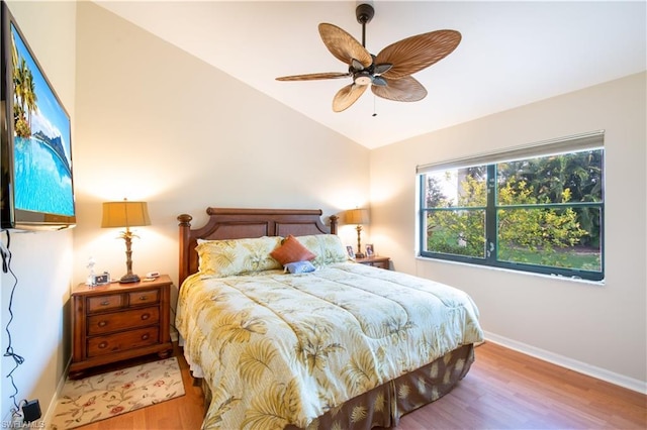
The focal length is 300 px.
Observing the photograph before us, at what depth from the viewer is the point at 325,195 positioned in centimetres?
423

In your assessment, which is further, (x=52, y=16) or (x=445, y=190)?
(x=445, y=190)

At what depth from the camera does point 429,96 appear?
9.99 feet

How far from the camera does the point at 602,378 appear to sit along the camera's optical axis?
2.40 m

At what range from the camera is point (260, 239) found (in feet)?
10.5

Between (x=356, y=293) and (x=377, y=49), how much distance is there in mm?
2063

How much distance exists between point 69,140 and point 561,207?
4130 mm

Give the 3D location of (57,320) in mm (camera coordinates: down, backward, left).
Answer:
(776, -2172, 1956)

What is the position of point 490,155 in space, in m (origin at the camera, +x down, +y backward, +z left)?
(-0.63, -3.15, -1.78)

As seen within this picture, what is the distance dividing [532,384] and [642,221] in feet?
4.92

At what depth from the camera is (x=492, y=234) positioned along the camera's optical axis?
3254mm

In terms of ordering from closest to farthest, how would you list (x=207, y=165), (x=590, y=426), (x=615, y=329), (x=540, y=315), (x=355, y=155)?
(x=590, y=426), (x=615, y=329), (x=540, y=315), (x=207, y=165), (x=355, y=155)

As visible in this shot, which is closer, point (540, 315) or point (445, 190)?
point (540, 315)

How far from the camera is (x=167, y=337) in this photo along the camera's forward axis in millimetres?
2695

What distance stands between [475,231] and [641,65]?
6.21ft

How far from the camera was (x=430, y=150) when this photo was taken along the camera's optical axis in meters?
3.75

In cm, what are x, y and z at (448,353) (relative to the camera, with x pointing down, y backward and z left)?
(102, -217, -92)

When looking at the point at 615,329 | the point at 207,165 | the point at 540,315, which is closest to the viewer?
the point at 615,329

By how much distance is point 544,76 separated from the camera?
2.48 m

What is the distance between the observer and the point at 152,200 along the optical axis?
119 inches

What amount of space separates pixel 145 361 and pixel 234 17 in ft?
10.3

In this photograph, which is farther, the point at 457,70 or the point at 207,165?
the point at 207,165

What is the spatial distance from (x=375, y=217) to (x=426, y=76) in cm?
228
